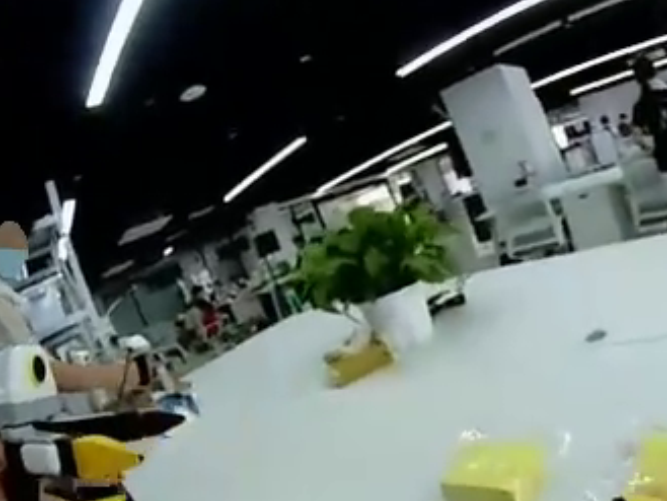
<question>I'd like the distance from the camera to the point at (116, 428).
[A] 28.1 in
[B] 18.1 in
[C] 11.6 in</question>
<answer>[C]</answer>
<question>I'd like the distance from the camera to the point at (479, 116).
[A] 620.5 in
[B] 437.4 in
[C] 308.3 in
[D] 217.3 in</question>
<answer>[D]</answer>
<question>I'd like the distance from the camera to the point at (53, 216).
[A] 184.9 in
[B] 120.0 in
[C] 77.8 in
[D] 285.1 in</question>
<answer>[C]</answer>
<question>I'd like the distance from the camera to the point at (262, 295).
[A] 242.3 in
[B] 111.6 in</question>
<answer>[A]</answer>
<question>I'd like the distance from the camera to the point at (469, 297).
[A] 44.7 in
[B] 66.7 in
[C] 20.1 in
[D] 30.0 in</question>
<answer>[A]</answer>
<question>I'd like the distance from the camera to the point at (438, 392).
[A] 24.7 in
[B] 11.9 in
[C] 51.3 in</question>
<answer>[A]</answer>
